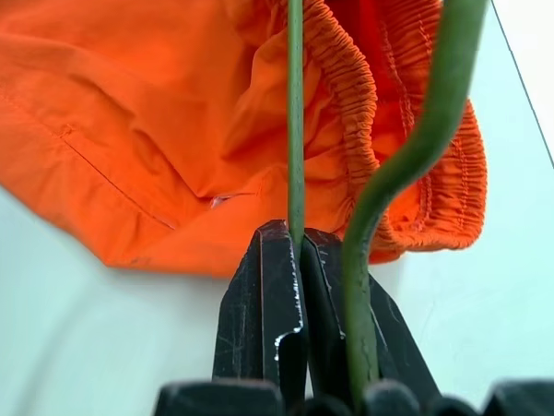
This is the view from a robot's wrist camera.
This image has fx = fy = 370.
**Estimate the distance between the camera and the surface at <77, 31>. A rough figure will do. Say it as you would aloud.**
Nineteen centimetres

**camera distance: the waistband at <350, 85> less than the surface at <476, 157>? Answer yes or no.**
Yes

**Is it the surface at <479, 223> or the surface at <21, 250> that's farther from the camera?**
The surface at <21, 250>

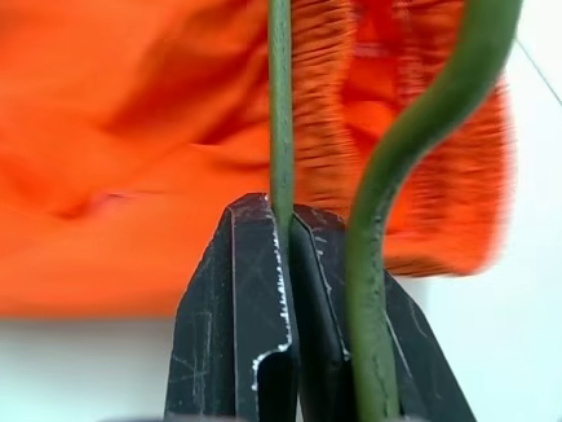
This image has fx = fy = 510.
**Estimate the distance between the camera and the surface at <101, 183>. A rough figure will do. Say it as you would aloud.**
Nineteen centimetres

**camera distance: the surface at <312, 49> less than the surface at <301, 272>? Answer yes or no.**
No

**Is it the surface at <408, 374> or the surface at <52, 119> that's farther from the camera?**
The surface at <52, 119>

